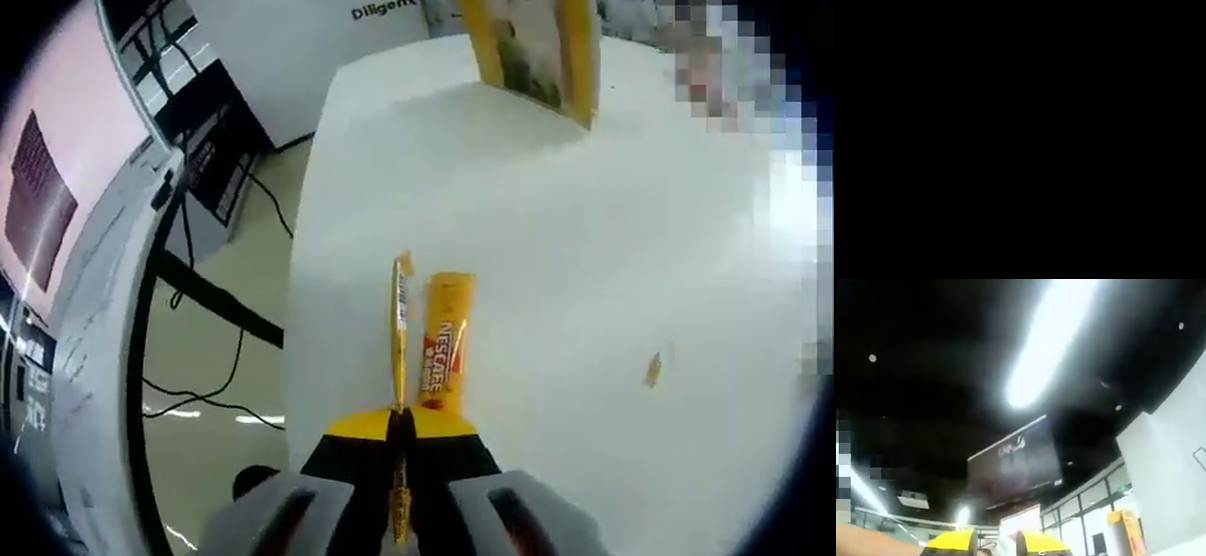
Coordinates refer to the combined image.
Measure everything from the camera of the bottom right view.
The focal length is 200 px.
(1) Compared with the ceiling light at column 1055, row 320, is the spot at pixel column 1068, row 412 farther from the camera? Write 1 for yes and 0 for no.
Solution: 1
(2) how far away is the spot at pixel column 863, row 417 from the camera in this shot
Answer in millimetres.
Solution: 2317 millimetres
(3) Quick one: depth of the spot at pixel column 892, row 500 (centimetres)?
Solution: 411.5 centimetres
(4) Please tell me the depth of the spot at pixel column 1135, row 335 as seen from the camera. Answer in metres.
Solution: 2.039 metres
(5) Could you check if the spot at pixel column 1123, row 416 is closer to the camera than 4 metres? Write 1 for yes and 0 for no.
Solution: 1
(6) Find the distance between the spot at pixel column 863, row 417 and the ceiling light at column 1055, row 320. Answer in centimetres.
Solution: 295.5 centimetres
